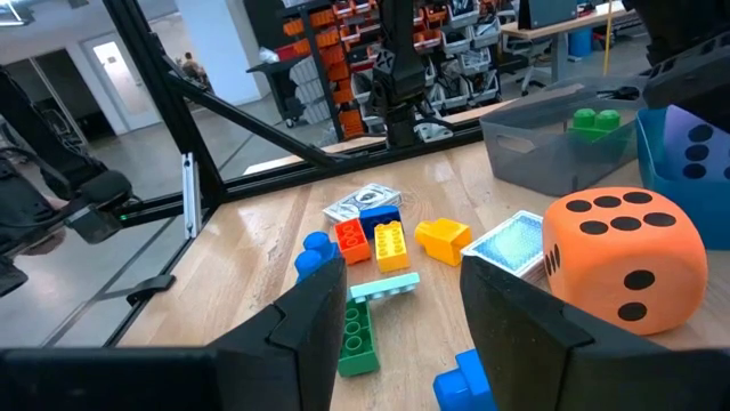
[INFO] closer: the green brick at x=358, y=363 or the big orange spotted die: The big orange spotted die.
[INFO] required jaw opening for the orange plastic wedge-shaped brick at x=441, y=234: 5.5 centimeters.
[INFO] the green brick at x=358, y=363 to the orange plastic wedge-shaped brick at x=441, y=234 straight line: 15.4 centimeters.
